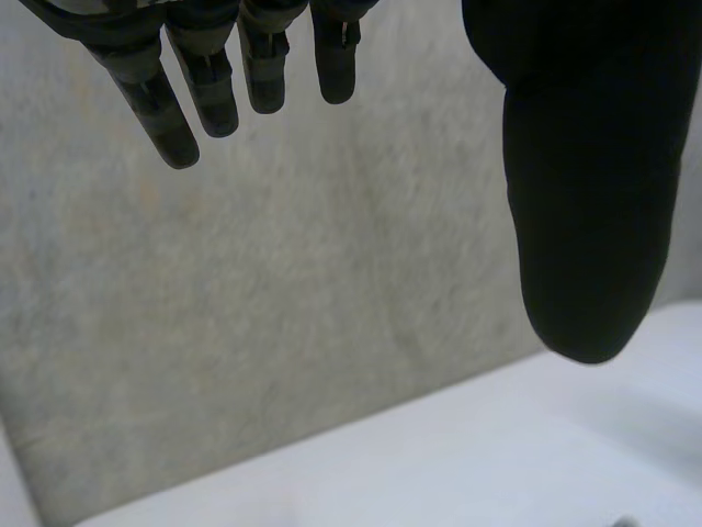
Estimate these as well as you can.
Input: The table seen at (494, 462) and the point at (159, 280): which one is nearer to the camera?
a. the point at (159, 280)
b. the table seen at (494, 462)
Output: b.
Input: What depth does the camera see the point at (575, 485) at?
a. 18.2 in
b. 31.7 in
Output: a.
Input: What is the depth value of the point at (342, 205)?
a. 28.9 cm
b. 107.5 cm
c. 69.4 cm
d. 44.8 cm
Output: c.
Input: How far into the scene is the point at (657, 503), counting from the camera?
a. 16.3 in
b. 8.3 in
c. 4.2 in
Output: a.
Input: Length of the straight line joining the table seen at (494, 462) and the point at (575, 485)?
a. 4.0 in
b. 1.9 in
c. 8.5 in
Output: a.
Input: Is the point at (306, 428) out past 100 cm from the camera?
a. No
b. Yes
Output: a.
